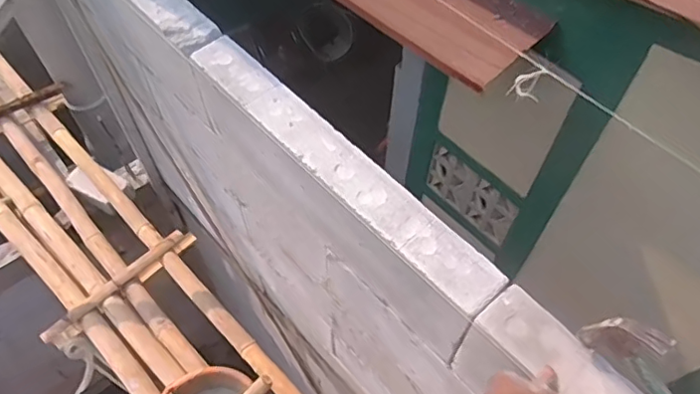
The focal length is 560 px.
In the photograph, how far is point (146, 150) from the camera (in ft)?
5.529

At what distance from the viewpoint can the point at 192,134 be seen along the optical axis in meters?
1.190

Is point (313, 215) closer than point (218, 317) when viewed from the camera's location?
Yes

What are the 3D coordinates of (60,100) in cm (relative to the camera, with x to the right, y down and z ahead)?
(-99.1, -32.8, 189.8)

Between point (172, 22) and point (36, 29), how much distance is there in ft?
3.792

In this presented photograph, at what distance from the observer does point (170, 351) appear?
144.8 cm

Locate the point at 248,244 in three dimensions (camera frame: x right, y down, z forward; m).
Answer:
(-0.258, 0.120, 1.406)

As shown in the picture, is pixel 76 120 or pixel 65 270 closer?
pixel 65 270

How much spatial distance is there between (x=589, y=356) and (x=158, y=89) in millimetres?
975

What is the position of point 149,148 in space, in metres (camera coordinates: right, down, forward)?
(-0.604, -0.145, 1.674)

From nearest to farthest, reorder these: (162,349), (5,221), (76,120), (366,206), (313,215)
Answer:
(366,206)
(313,215)
(162,349)
(5,221)
(76,120)

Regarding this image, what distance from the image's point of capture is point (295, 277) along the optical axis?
122.4 centimetres

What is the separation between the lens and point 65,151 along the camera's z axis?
70.69 inches

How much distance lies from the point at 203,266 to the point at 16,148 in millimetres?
741

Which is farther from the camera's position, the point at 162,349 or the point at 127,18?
the point at 162,349

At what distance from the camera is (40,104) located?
1.881 meters

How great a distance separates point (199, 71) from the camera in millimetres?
877

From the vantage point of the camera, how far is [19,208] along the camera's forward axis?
165.7 centimetres

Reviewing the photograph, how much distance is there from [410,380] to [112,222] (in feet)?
4.303

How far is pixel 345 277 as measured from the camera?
943 mm

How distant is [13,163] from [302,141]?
1.372 meters

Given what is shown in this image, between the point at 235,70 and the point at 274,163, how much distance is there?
0.158 m

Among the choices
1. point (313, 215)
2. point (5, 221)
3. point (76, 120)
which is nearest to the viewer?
point (313, 215)
